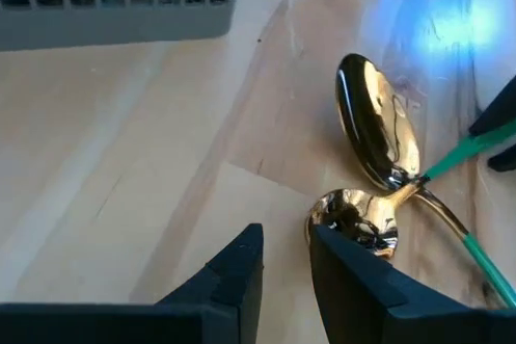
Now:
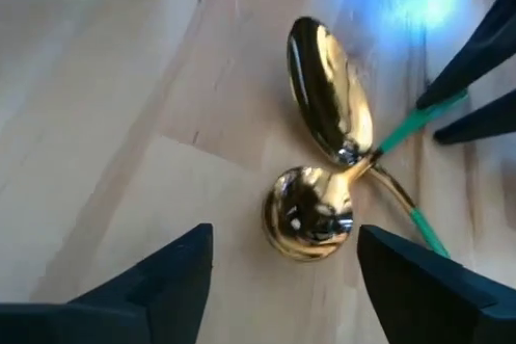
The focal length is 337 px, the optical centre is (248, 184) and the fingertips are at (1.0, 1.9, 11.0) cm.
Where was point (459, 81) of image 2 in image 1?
[512, 110]
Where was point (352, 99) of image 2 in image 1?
[399, 131]
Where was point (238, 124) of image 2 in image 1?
[295, 154]
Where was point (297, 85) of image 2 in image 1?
[347, 118]
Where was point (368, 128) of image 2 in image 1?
[415, 157]
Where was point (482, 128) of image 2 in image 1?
out of view
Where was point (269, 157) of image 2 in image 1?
[325, 184]
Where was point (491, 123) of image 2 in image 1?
out of view
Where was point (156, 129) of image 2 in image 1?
[226, 159]
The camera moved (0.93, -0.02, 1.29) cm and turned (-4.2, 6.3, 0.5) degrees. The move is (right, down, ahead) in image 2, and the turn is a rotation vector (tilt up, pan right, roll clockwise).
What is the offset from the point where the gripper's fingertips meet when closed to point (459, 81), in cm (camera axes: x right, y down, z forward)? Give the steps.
Same point in image 1: (512, 110)
Lens distortion: small
With the camera's turn undone = (512, 110) rotated by (4.2, -6.3, -0.5) degrees = (460, 88)
Parallax in y = 88 - 81 = 7 px, too small to triangulate
Estimated depth ≈ 16.1 cm
Right of the camera = (x - centre x) * depth / focal length = (459 - 248) * 16.1 / 337 = 10.1 cm
Down from the camera = (y - centre y) * depth / focal length = (81 - 184) * 16.1 / 337 = -4.9 cm
From the fingertips = (right, down, depth) - fingertips = (10.1, -4.9, 16.1) - (1.0, 1.9, 11.0) = (9.1, -6.8, 5.1) cm
If I closed now, would that point be between the fingertips? no
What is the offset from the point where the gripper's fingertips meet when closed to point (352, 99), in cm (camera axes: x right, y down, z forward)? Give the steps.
Same point in image 1: (399, 131)
Lens distortion: small
With the camera's turn undone = (399, 131) rotated by (4.2, -6.3, -0.5) degrees = (358, 107)
Parallax in y = 107 - 99 = 8 px, too small to triangulate
Estimated depth ≈ 14.1 cm
Right of the camera = (x - centre x) * depth / focal length = (352 - 248) * 14.1 / 337 = 4.4 cm
Down from the camera = (y - centre y) * depth / focal length = (99 - 184) * 14.1 / 337 = -3.6 cm
From the fingertips = (right, down, depth) - fingertips = (4.4, -3.6, 14.1) - (1.0, 1.9, 11.0) = (3.4, -5.5, 3.1) cm
If I closed now, would that point be between the fingertips? no
